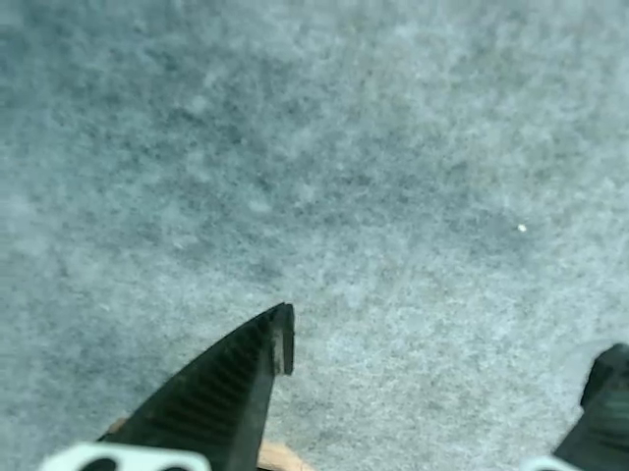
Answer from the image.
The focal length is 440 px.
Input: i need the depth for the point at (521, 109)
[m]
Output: 0.112
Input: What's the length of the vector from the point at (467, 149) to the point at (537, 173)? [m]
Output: 0.020
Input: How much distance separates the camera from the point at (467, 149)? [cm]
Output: 11.6
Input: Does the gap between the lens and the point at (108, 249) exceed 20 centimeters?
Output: no
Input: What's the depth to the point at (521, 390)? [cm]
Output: 14.3
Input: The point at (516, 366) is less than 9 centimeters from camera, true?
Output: no
